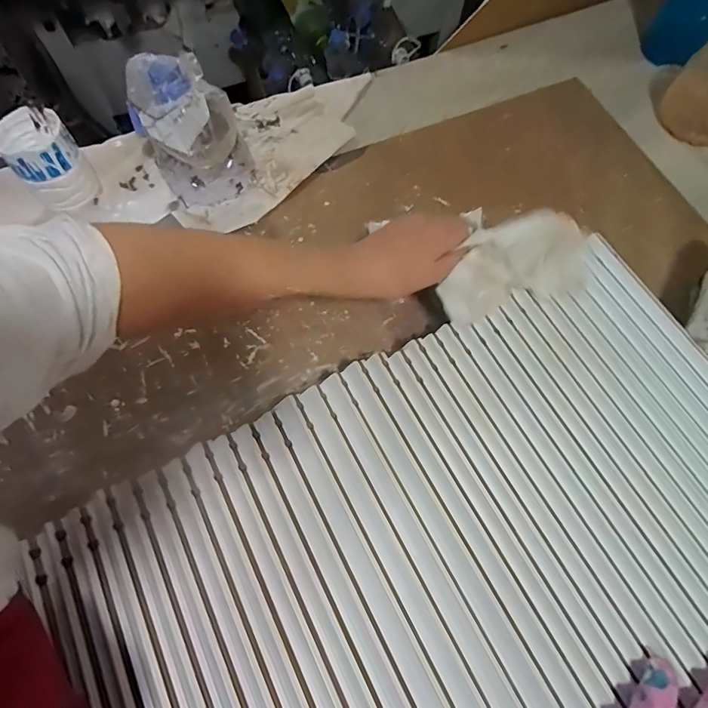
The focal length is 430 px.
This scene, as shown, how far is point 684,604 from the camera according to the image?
1.133 feet

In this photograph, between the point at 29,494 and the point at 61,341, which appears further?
the point at 29,494

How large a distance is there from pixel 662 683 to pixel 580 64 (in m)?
0.702

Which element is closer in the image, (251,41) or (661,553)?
(661,553)

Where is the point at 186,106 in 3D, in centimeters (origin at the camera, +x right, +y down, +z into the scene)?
(-16.1, -23.8, 41.8)

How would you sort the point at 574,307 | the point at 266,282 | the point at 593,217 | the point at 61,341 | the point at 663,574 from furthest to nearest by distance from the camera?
the point at 593,217
the point at 574,307
the point at 663,574
the point at 266,282
the point at 61,341

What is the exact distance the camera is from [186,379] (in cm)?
41.7

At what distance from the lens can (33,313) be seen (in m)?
0.232

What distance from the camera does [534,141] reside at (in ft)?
1.813

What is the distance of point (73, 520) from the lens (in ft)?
1.101

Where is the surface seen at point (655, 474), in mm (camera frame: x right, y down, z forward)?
(277, 111, 400)

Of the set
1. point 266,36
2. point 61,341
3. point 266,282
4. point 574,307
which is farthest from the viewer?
point 266,36

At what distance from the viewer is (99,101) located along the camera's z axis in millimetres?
1369

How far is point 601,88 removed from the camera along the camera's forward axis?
59.5cm

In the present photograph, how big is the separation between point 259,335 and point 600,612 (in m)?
0.377

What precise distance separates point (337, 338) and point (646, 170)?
1.453 ft

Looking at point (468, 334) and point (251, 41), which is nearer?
point (468, 334)

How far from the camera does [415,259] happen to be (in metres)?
0.356

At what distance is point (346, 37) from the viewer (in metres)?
1.114

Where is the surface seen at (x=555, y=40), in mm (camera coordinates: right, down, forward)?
(286, -446, 618)

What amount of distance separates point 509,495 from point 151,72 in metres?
0.513

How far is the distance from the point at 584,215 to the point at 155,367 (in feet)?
1.651

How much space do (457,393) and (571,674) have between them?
23.1 centimetres
